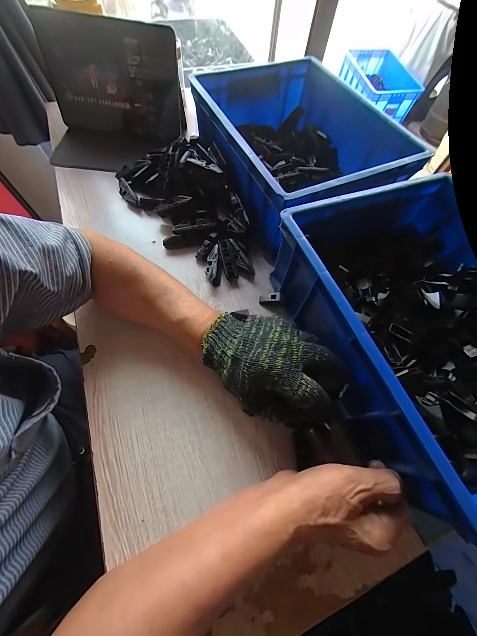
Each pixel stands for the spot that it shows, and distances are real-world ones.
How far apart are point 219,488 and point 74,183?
0.58 meters

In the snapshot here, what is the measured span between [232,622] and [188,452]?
14.9cm

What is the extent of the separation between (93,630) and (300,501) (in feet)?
0.59

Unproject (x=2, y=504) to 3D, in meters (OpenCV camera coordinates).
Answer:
(-0.215, 0.170, 0.218)

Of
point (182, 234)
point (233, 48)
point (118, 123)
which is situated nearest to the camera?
point (182, 234)

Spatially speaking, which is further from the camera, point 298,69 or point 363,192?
point 298,69

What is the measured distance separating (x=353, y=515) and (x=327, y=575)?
0.11 m

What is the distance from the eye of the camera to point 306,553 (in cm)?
24.9

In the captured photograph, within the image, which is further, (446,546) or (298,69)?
(298,69)

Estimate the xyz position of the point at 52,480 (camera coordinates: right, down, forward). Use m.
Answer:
(-0.227, 0.198, 0.292)

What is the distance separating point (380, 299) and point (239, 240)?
0.23 meters

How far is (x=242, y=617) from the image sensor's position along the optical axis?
8.87 inches

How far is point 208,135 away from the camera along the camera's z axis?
1.407 feet

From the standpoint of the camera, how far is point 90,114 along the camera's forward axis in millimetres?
501

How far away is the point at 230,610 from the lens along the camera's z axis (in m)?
0.23

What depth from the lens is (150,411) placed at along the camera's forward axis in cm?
30.2

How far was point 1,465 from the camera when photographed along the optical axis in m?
0.21

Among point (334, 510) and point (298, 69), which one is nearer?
point (334, 510)

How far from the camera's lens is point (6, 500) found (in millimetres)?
223

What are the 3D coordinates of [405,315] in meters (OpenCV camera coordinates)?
(0.221, -0.004, 0.317)

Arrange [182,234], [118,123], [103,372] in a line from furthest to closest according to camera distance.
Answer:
1. [118,123]
2. [182,234]
3. [103,372]

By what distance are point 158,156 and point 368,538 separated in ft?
1.90

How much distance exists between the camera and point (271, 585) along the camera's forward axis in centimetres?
23.5
